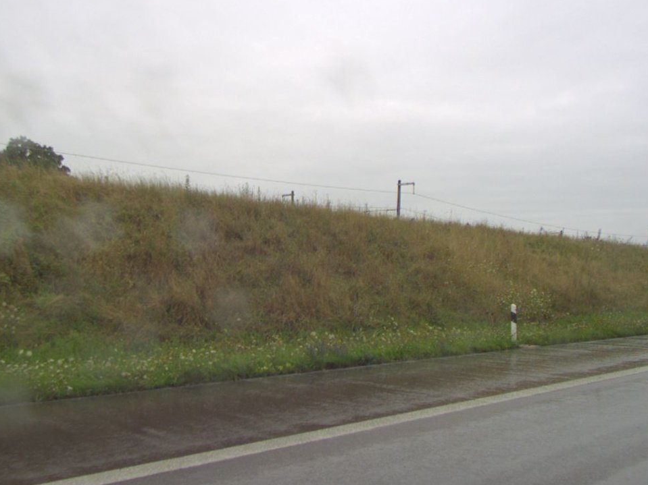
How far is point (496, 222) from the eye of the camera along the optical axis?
35929 millimetres

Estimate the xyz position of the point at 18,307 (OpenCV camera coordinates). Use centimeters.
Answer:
(-582, 119, 1214)

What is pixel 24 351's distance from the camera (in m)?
10.8

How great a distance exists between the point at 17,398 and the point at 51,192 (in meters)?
9.20

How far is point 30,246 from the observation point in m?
13.9

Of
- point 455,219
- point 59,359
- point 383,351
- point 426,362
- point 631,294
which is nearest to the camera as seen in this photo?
point 59,359

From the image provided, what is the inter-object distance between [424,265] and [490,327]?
5.49 metres

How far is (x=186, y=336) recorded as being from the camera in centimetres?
1400

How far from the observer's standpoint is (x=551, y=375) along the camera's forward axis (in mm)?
11740

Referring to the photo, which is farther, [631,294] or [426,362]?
[631,294]

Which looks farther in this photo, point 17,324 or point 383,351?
point 383,351

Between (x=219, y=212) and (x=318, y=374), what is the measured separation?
887 cm

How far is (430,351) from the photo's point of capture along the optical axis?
15.2m

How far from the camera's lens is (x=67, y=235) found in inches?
587

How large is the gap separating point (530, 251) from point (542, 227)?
618cm

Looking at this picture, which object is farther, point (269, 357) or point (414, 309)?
point (414, 309)

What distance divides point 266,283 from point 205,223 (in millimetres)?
2807

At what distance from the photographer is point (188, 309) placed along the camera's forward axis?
14.5m

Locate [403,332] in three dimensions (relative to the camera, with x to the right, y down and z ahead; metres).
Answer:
(1.91, 2.14, 16.96)

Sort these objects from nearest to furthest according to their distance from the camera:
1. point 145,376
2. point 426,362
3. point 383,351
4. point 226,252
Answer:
point 145,376
point 383,351
point 426,362
point 226,252

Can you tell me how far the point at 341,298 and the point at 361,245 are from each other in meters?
4.31

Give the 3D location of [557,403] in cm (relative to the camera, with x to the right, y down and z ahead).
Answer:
(294, 198, 895)

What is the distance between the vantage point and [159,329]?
1355 centimetres
